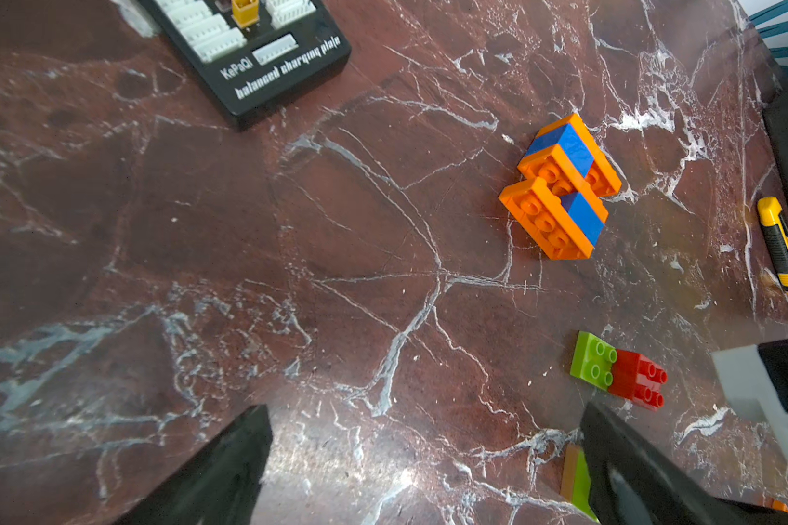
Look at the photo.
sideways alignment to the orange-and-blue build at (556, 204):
0.08 m to the right.
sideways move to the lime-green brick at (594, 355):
0.13 m to the right.
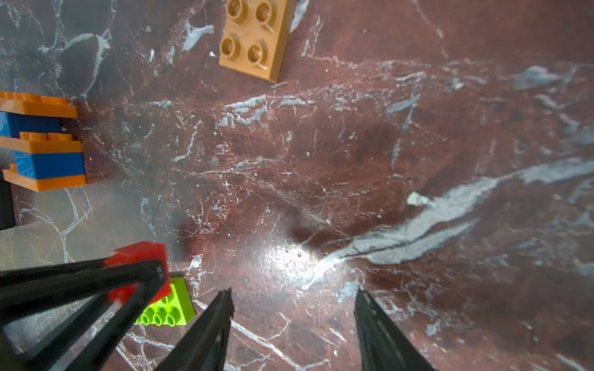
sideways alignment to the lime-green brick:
0.09 m to the left.
